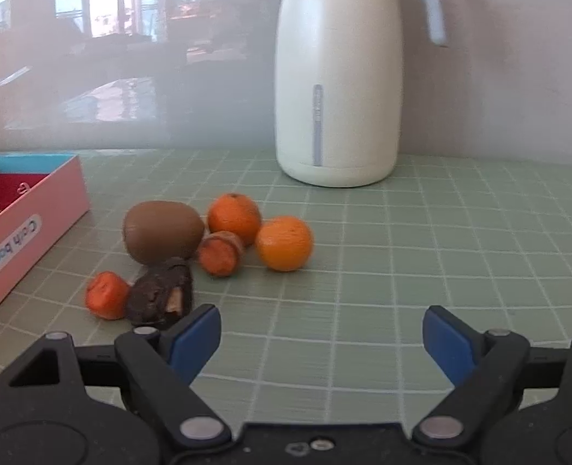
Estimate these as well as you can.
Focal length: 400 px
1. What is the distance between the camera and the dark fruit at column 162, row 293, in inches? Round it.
9in or so.
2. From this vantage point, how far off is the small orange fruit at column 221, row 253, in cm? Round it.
Around 27cm.
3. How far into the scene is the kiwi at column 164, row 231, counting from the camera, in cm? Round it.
Its depth is about 28cm.
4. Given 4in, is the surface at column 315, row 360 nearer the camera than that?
No.
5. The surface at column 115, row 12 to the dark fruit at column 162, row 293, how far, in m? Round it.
It's about 0.46m.
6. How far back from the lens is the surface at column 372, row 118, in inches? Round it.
Looks like 14in.
